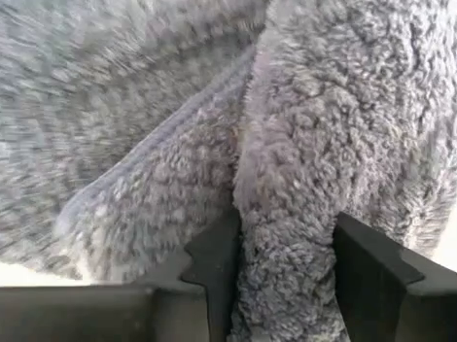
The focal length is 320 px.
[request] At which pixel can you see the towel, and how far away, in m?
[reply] (x=283, y=236), 0.093 m
